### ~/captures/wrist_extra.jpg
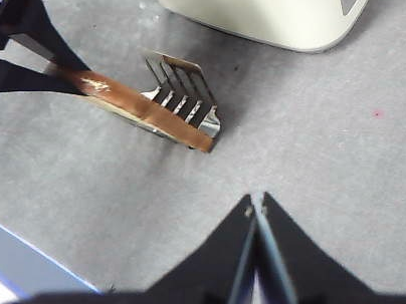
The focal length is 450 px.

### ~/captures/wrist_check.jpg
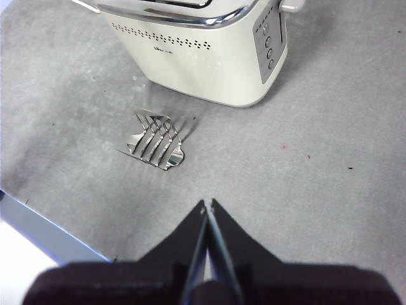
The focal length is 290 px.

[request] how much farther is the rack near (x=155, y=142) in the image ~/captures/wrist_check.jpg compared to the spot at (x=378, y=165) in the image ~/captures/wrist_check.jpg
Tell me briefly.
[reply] The rack near (x=155, y=142) in the image ~/captures/wrist_check.jpg sits 116 millimeters further back.
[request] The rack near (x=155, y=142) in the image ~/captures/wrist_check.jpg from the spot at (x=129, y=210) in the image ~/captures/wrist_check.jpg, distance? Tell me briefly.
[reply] Just about 123 millimeters.
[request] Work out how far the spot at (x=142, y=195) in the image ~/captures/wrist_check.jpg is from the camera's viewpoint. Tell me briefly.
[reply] Roughly 456 millimeters.
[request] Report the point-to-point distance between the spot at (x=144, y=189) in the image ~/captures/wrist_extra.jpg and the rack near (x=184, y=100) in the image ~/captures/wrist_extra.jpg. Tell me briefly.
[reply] approx 102 millimeters
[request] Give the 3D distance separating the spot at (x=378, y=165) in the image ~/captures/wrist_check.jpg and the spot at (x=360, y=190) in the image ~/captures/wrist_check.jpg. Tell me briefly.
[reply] Roughly 44 millimeters in a straight line.
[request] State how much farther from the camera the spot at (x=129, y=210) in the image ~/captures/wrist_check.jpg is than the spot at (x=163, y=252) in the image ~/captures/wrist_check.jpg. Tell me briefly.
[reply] by 367 millimeters
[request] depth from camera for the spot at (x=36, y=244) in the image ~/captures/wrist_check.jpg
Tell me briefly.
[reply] Somewhere near 470 millimeters.
